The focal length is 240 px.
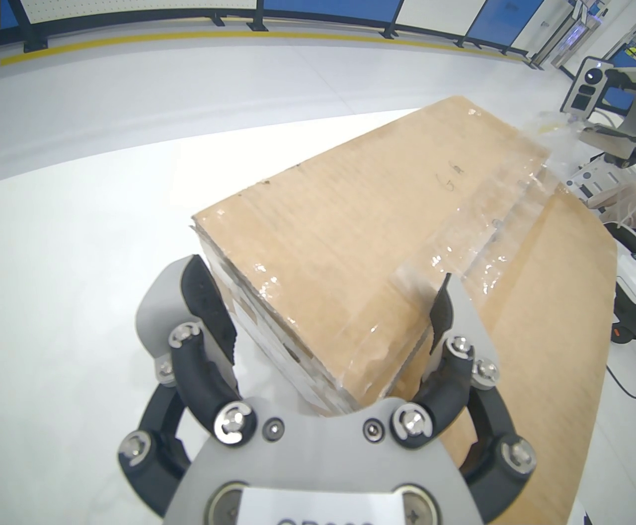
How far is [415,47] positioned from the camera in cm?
254.5

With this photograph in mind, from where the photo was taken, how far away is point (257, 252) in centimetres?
11.2

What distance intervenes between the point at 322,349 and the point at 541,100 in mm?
4987

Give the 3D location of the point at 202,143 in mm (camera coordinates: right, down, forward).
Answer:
(-177, -174, 338)

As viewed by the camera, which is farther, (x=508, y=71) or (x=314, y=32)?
(x=508, y=71)

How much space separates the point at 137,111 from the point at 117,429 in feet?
5.066

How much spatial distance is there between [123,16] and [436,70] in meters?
2.741

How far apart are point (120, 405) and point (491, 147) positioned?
15.85 inches

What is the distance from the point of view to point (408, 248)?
13.5 cm

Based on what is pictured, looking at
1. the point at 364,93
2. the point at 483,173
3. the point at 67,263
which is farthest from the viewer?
the point at 364,93

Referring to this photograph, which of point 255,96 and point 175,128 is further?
point 255,96

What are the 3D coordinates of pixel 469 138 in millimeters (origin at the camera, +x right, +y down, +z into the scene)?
(132, -113, 209)

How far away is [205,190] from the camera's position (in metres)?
0.307

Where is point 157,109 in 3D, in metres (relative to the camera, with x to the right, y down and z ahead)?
(-0.877, -0.805, 1.184)

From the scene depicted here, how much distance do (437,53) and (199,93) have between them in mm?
2868

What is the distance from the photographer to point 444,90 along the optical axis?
2198 millimetres

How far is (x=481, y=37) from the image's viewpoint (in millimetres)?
3103

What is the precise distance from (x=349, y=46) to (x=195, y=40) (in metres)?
1.326

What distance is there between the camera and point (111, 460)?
177 mm

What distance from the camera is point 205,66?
4.720 ft

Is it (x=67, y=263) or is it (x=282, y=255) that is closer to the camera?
(x=282, y=255)

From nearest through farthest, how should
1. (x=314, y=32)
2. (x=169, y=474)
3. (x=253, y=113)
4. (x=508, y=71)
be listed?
(x=169, y=474), (x=253, y=113), (x=314, y=32), (x=508, y=71)

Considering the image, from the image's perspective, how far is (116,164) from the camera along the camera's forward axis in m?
0.289
